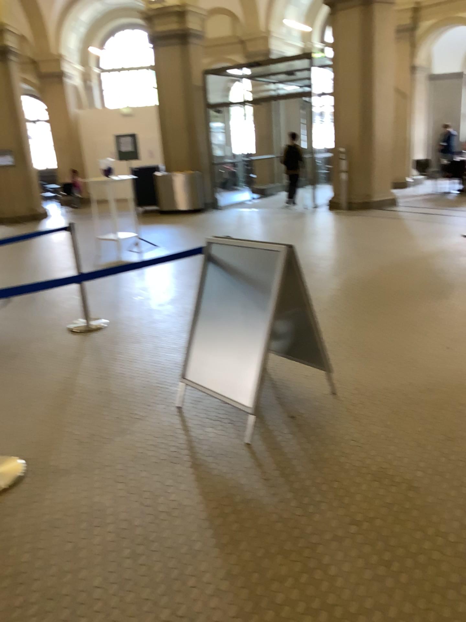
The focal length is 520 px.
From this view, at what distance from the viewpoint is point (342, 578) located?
184 centimetres

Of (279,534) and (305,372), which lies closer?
(279,534)

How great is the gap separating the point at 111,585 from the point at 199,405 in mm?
1347

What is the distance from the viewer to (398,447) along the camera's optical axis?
8.47 ft

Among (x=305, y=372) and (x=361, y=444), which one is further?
(x=305, y=372)

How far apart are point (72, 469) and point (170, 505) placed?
623 mm

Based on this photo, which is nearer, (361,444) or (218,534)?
(218,534)

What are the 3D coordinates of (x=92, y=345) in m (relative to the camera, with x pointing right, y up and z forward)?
(-1.18, -0.30, 4.28)

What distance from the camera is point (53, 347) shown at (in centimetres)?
429

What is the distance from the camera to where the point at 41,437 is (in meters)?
2.93

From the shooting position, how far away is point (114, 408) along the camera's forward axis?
3.19m

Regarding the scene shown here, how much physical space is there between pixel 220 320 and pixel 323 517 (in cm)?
121

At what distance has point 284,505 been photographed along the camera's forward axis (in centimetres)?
223

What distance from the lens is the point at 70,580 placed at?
1922 mm

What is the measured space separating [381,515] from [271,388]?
1.28 meters

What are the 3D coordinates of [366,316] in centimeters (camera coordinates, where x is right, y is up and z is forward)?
(115, -6, 447)

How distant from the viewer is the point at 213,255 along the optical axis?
9.77 ft

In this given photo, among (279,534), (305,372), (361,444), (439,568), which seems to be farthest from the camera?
(305,372)

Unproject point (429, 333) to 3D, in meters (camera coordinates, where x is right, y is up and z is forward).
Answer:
(1.51, -0.18, 4.00)

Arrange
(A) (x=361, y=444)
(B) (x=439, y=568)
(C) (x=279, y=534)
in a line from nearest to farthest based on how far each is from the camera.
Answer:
(B) (x=439, y=568) < (C) (x=279, y=534) < (A) (x=361, y=444)

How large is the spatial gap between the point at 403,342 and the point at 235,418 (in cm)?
159

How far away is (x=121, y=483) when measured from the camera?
246cm

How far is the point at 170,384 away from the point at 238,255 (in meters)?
1.11
